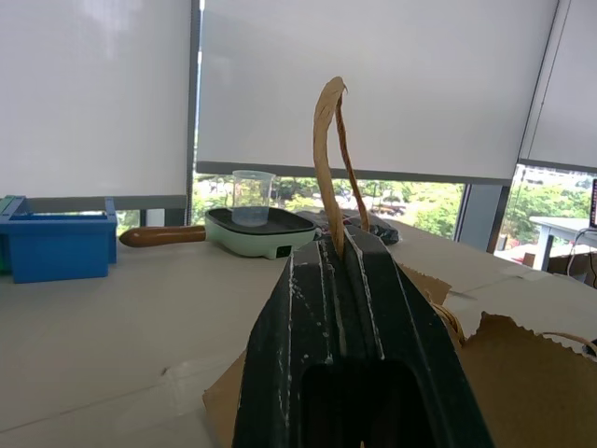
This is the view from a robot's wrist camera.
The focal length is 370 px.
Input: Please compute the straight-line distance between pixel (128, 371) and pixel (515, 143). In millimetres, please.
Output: I get 1306 millimetres.
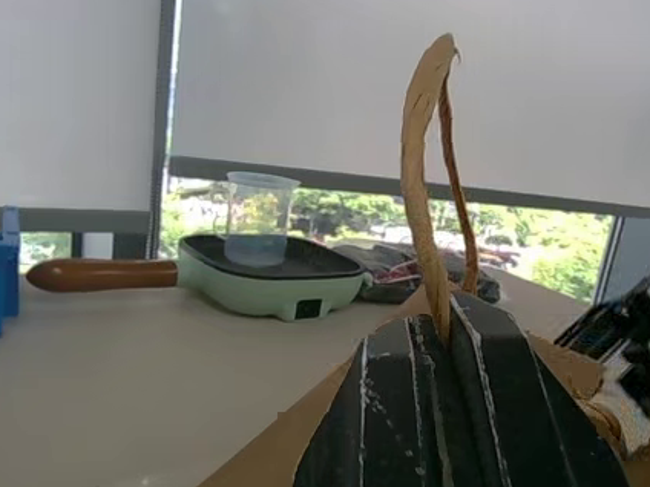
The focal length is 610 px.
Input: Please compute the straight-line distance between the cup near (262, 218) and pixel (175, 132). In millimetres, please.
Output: I get 225 millimetres.
